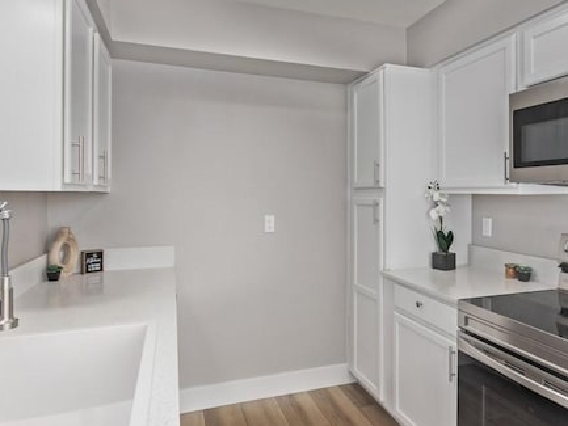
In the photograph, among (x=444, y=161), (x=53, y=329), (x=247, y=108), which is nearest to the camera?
(x=53, y=329)

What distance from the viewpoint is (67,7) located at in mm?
1409

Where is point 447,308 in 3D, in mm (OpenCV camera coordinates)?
(726, 422, 1808)

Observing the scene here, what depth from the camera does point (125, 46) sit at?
2311 millimetres

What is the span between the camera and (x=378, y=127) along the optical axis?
2421 mm

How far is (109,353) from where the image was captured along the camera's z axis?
54.9 inches

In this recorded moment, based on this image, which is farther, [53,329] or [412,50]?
[412,50]

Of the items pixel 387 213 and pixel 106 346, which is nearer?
pixel 106 346

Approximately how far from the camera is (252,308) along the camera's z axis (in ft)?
9.25

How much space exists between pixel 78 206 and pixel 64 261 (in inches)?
13.5

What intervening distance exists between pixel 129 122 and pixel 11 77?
4.10 feet

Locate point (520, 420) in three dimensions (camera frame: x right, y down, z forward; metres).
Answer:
(0.83, 0.72, 1.42)

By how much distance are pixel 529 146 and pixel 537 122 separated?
10cm

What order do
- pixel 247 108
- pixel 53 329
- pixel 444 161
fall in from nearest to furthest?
pixel 53 329
pixel 444 161
pixel 247 108

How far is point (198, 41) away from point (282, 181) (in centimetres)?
100

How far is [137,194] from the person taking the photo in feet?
8.55

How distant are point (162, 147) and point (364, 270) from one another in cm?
147

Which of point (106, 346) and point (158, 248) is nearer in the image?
point (106, 346)

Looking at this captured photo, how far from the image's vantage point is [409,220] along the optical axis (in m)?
2.41

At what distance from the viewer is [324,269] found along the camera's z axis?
116 inches

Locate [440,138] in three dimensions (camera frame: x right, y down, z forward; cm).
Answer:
(89, -43, 233)

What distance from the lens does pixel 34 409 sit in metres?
1.26

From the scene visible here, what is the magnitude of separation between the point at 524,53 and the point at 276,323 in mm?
2124
